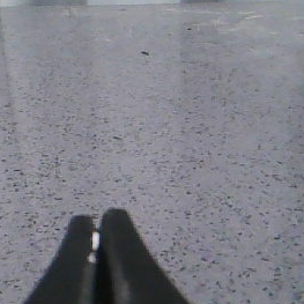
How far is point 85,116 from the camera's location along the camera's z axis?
398 millimetres

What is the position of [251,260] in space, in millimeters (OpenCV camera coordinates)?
(44, 48, 269)

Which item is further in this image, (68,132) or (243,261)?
(68,132)

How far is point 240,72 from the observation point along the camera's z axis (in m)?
0.493

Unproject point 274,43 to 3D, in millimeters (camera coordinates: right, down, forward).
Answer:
(120, -107, 568)

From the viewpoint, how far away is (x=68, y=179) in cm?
32.2

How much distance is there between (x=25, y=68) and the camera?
1.570 ft

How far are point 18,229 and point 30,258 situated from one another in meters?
0.023

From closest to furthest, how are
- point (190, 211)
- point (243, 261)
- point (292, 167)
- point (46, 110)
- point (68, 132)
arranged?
point (243, 261), point (190, 211), point (292, 167), point (68, 132), point (46, 110)

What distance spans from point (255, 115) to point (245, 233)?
146 millimetres

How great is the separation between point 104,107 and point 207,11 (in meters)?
0.309

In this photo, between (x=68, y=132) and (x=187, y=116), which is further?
(x=187, y=116)

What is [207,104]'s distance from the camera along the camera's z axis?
1.400ft

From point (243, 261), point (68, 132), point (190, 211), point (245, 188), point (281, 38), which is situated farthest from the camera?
point (281, 38)

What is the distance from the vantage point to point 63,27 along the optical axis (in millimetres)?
599

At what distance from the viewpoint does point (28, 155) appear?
0.344 meters

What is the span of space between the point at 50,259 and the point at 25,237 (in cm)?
2.1

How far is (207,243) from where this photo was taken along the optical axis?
0.913ft

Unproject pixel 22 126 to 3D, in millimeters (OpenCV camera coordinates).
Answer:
(-87, -17, 379)

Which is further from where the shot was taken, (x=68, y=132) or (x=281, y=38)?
(x=281, y=38)

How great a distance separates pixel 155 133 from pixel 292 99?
0.124m

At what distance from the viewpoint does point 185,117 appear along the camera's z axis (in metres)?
0.404

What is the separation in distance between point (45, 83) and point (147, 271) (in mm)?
377
